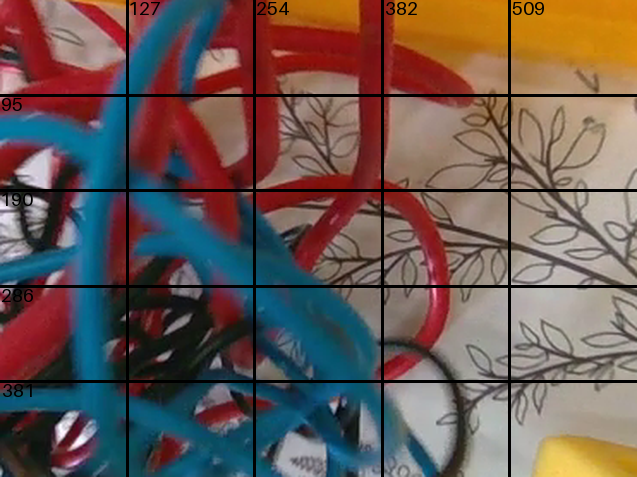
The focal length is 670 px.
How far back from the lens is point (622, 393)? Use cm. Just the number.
10.3
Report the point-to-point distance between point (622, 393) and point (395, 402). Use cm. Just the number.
3.2
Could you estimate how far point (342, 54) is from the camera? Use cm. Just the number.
10.2
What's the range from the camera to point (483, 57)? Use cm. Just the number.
10.2
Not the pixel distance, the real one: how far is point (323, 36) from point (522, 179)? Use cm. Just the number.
3.6
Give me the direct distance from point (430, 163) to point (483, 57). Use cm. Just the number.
1.7
